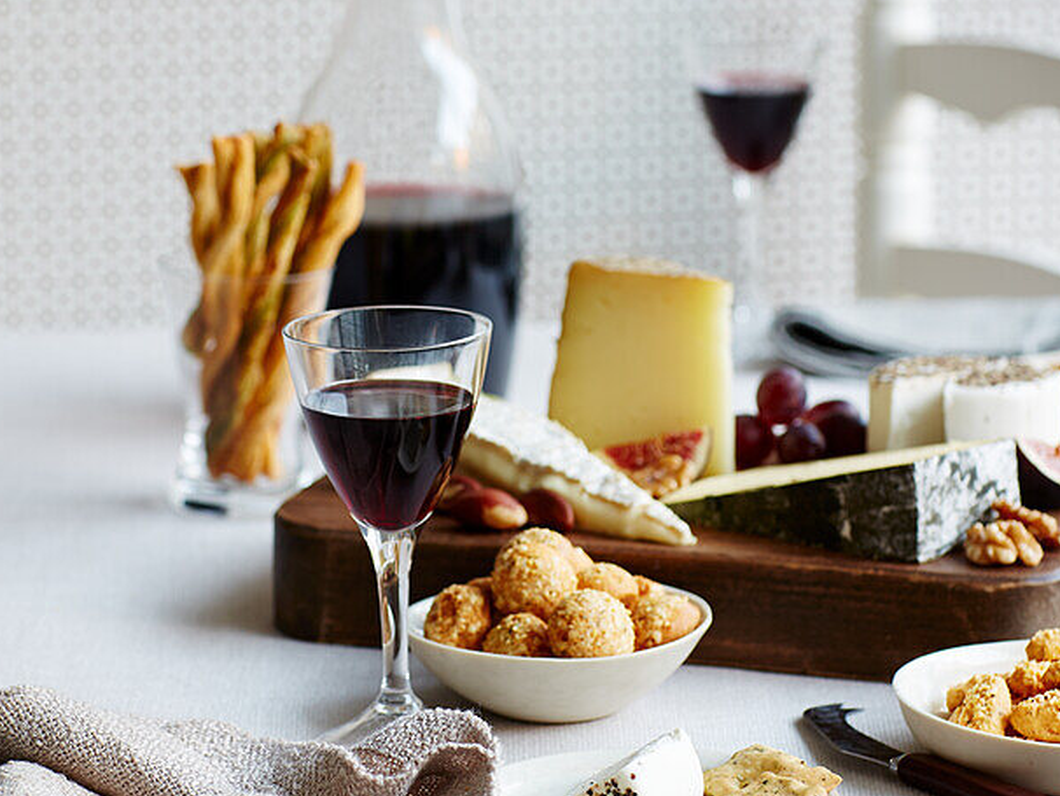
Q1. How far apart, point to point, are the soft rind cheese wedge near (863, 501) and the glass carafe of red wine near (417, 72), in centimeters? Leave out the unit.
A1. 39.0

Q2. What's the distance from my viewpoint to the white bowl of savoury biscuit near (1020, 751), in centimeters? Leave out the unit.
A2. 93.8

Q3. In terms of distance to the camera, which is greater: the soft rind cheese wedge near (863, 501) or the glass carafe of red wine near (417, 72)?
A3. glass carafe of red wine

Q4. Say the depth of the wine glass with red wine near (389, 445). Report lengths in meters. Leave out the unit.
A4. 0.974

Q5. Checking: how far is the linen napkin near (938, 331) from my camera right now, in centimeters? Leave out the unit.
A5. 155.6

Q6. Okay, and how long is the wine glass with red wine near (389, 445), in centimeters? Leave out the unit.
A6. 14.0

